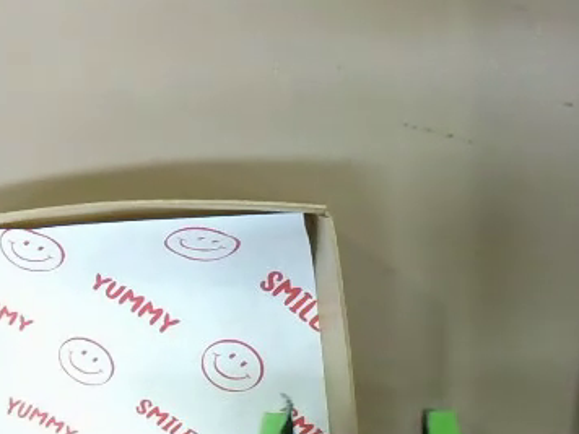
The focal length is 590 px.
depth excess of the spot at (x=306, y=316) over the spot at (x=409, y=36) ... 2.0 centimeters
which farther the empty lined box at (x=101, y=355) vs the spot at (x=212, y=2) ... the empty lined box at (x=101, y=355)
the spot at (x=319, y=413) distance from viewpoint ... 15.7 centimeters
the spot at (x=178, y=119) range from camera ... 14.1 centimeters
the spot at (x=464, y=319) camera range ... 14.5 centimeters
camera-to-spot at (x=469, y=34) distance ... 12.3 centimeters
